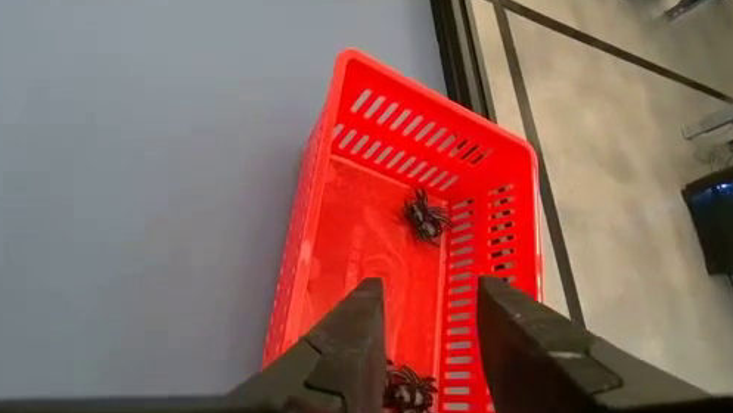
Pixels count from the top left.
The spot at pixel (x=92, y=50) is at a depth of 20.2 centimeters.
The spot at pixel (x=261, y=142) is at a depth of 22.8 centimeters.
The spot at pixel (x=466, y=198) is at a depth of 26.1 centimeters.
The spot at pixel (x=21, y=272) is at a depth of 16.2 centimeters.
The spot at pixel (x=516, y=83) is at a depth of 180.1 centimeters.
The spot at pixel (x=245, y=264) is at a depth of 20.3 centimeters.
